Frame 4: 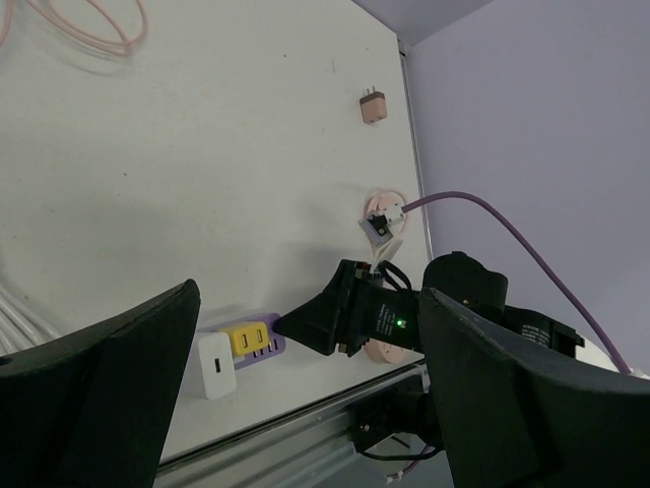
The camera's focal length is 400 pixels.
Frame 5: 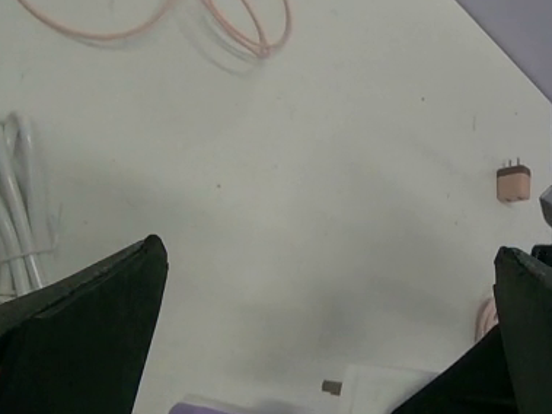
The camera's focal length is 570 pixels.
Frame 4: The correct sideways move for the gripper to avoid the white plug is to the right.
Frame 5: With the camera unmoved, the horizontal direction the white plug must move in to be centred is left.
